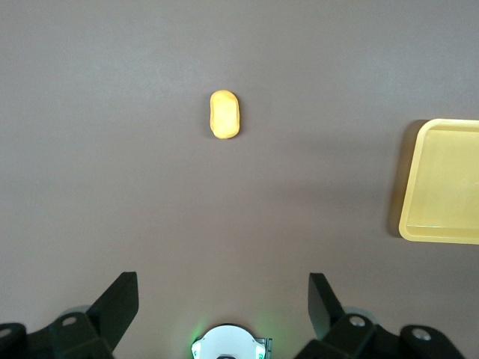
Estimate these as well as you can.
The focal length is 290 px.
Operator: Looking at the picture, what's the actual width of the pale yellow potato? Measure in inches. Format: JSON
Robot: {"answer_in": 2.1}
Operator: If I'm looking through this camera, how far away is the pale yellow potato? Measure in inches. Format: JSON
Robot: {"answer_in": 21.1}
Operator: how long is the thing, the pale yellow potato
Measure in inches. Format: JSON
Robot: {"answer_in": 3.6}
